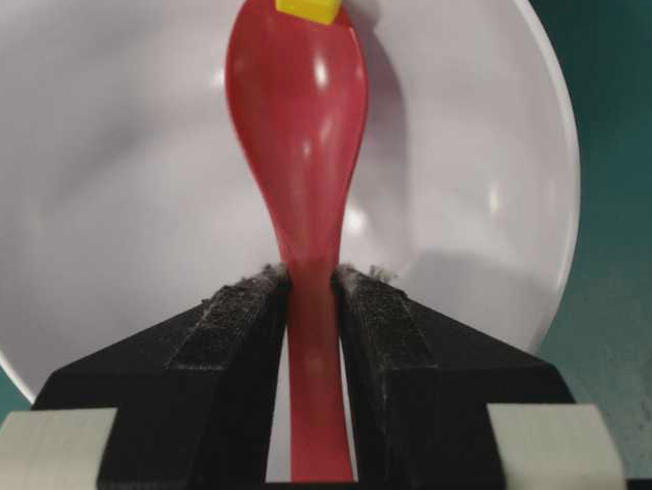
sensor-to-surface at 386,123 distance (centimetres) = 20
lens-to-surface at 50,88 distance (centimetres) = 17
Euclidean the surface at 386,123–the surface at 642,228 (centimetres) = 9
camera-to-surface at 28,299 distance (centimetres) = 18
